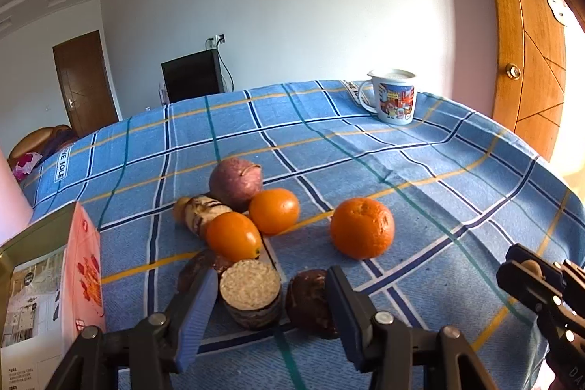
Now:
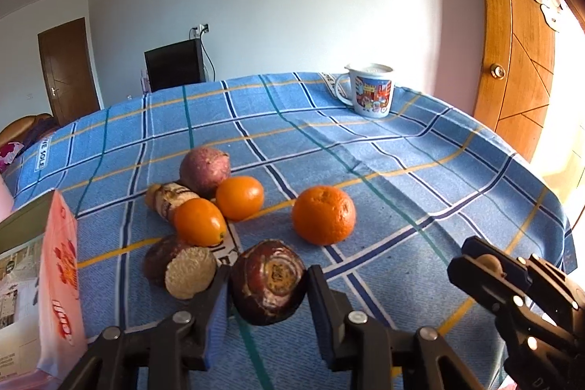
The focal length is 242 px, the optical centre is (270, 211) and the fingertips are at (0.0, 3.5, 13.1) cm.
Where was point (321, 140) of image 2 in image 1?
[350, 150]
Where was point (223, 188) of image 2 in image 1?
[257, 201]
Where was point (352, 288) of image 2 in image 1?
[393, 303]
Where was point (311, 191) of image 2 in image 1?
[350, 203]
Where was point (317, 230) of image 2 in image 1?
[357, 244]
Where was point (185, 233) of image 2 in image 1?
[219, 249]
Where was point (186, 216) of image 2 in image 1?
[220, 231]
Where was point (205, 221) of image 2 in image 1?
[240, 236]
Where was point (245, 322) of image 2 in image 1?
[287, 343]
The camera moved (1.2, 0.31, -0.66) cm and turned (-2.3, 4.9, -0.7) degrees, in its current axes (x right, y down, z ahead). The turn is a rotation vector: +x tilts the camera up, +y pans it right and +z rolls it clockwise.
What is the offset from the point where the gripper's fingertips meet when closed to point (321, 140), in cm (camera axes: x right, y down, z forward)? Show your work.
In image 1: (350, 150)
Lens distortion: small
Without the rotation = (350, 150) rotated by (2.3, -4.9, 0.7) degrees = (329, 142)
Disparity in x = 329 − 321 = 8 px, too small to triangulate
Depth by eye ≈ 30.8 cm
Right of the camera ≈ 6.8 cm
Down from the camera ≈ -9.4 cm
Offset = (right, down, depth) − fingertips = (6.8, -9.4, 30.8) − (0.0, 3.5, 13.1) = (6.8, -12.9, 17.7) cm
Is that point where the fingertips would close? no
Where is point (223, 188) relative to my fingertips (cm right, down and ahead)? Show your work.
In image 1: (257, 201)
Lens distortion: too large to triangulate
Depth by eye ≈ 18.7 cm
Right of the camera = (x − centre x) × depth / focal length = (223 − 270) × 18.7 / 242 = -3.6 cm
Down from the camera = (y − centre y) × depth / focal length = (188 − 211) × 18.7 / 242 = -1.8 cm
Offset = (right, down, depth) − fingertips = (-3.6, -1.8, 18.7) − (0.0, 3.5, 13.1) = (-3.6, -5.3, 5.6) cm
Is that point where the fingertips would close? no
